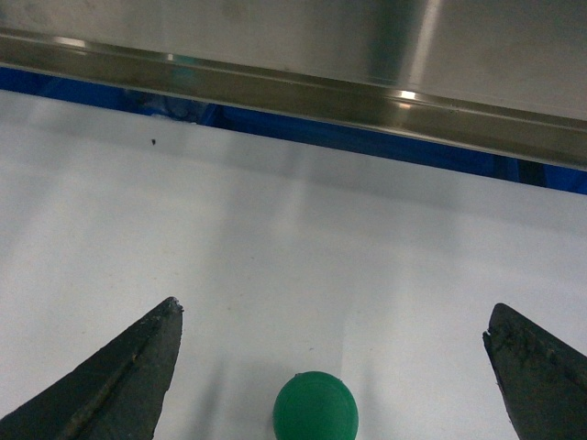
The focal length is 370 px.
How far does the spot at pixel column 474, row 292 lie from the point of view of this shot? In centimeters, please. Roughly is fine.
About 26 cm
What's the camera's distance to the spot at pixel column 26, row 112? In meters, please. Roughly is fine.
About 0.34 m
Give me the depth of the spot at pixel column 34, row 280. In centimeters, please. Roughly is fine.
About 27 cm
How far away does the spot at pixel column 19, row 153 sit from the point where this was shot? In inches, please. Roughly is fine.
About 13 in
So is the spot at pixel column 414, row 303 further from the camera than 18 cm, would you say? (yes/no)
Yes
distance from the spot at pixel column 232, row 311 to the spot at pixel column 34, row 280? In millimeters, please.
About 152 mm
